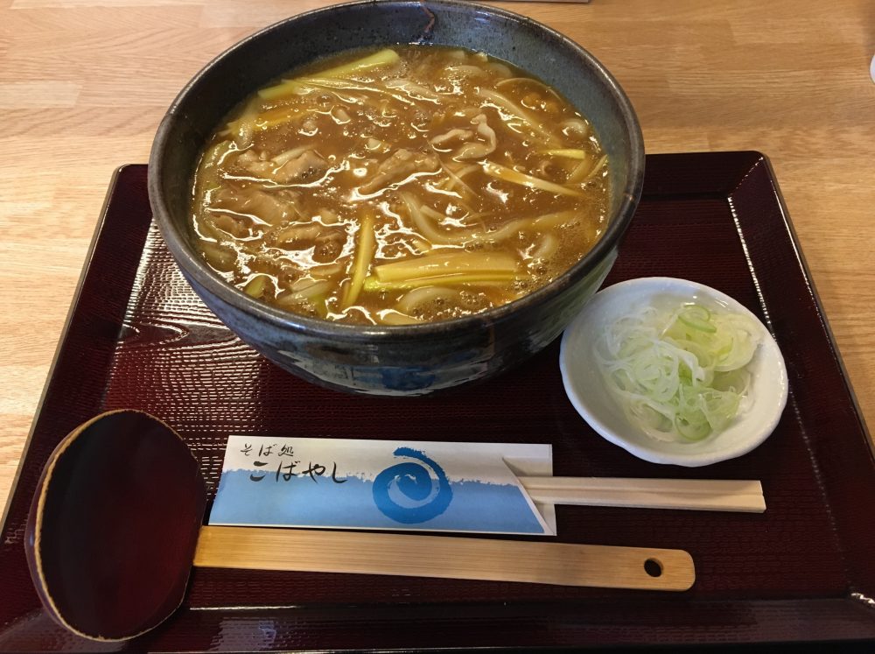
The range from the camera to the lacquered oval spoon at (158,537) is 0.31 meters.
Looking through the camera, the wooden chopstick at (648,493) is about 0.32 meters away.
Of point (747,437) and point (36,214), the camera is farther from point (36,214).
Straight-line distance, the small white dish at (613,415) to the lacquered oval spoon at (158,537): 0.18 meters.
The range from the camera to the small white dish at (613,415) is 0.34 meters.
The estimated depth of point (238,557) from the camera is 0.31 meters.
